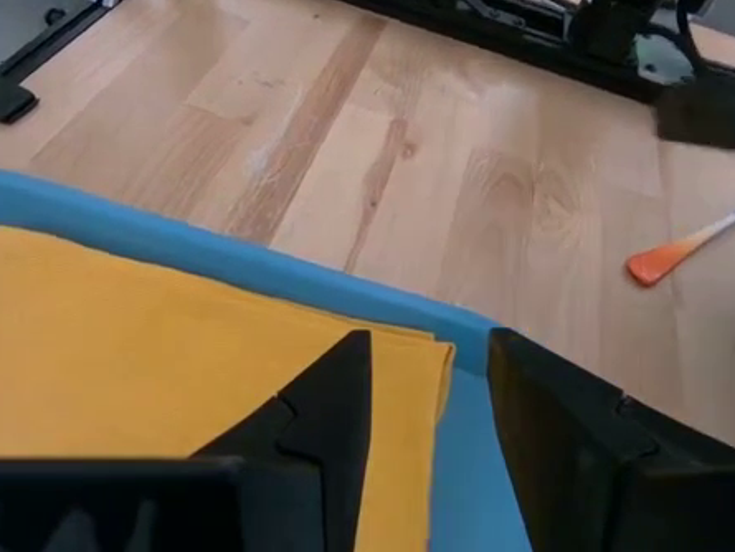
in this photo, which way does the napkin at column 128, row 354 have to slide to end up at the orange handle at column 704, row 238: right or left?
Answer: right
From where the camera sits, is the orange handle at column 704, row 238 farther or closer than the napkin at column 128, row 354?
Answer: farther
